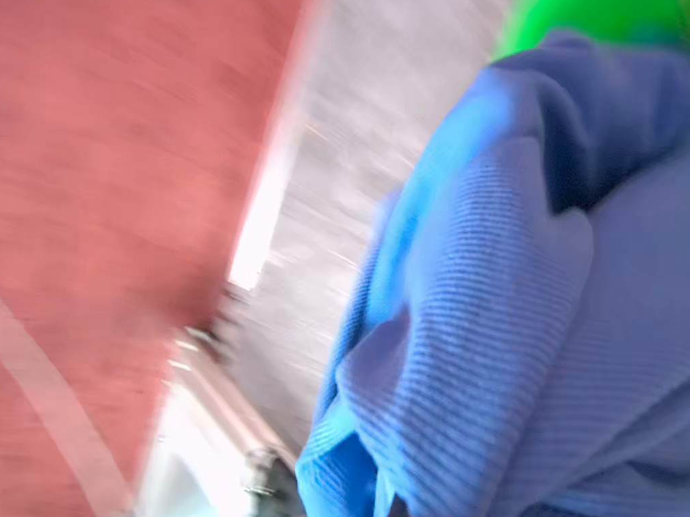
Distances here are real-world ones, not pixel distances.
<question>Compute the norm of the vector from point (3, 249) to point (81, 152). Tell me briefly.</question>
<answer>10.6 cm or so.</answer>
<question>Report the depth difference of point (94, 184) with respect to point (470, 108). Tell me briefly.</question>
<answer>Approximately 37.7 cm.</answer>
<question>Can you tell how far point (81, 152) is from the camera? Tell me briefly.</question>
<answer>48.8 cm or so.</answer>
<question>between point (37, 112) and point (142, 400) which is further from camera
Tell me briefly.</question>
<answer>Farther: point (142, 400)</answer>
